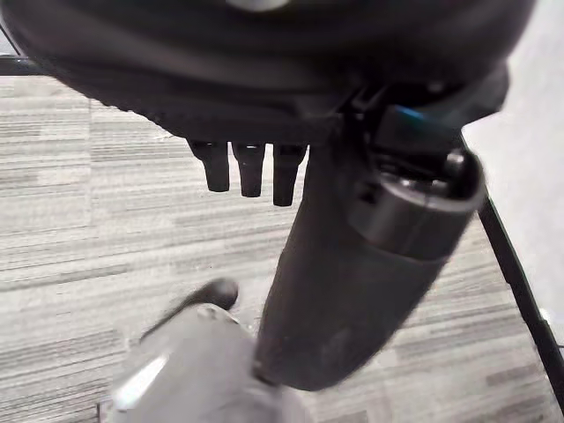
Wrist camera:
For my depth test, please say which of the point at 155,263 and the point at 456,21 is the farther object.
The point at 155,263.

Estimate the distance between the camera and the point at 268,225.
~675mm.

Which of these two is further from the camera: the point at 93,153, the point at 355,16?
The point at 93,153.

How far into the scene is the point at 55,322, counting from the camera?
~501mm.

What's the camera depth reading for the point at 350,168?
~55mm.

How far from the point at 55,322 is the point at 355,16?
~678mm.

